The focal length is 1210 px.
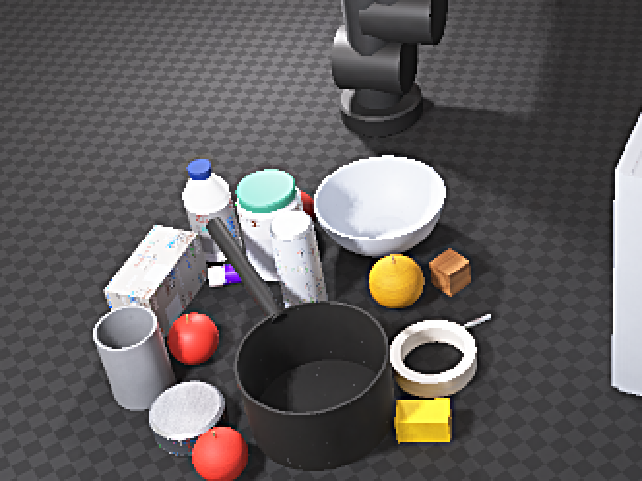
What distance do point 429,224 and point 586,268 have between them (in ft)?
0.679

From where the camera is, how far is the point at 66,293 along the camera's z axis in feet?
5.304

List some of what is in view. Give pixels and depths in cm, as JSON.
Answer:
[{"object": "block", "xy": [423, 419], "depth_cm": 132.2}, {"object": "cube", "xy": [450, 272], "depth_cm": 148.9}, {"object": "can", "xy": [187, 416], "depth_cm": 137.5}]

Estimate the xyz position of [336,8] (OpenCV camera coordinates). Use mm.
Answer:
(26, -404, 2094)

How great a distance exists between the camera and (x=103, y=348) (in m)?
1.384

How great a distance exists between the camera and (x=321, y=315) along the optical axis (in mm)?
1406

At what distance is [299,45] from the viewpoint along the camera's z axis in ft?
6.613

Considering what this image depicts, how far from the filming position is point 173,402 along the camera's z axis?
1.394m

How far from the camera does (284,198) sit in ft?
4.907

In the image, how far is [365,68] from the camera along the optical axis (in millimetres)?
1728

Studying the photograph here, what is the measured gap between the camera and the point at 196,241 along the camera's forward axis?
5.110 ft

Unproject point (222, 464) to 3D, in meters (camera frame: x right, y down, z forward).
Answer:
(-0.103, 0.236, 1.306)
